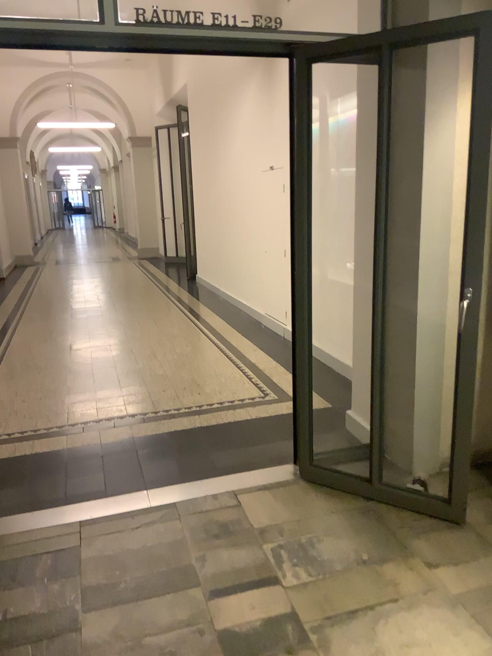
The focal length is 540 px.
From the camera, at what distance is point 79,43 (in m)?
2.26

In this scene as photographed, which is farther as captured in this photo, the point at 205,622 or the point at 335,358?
the point at 335,358

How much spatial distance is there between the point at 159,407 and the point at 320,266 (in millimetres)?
1784

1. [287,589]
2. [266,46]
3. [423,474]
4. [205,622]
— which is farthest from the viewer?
[423,474]

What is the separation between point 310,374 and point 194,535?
103 centimetres

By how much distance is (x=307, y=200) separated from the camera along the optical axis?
104 inches

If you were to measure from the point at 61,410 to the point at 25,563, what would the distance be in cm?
174

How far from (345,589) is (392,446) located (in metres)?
0.92

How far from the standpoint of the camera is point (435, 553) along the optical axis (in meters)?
2.26

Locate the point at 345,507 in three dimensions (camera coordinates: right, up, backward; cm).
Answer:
(49, -90, -263)

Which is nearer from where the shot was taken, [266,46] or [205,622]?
[205,622]

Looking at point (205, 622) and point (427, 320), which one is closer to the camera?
point (205, 622)

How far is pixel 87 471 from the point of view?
303 centimetres

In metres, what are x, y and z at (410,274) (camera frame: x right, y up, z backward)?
(0.81, 0.23, -2.66)

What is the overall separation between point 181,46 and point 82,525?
2200 mm

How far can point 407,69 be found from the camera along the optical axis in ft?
7.96

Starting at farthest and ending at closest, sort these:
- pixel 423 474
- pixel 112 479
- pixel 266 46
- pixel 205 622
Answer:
pixel 112 479 → pixel 423 474 → pixel 266 46 → pixel 205 622

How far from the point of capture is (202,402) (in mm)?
4043

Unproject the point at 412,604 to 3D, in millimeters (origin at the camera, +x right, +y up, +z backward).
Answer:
(614, -1039, -1991)

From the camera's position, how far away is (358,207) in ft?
7.82

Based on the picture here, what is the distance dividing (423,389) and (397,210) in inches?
35.5

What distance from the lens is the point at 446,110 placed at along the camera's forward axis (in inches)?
96.0

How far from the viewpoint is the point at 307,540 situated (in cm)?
238
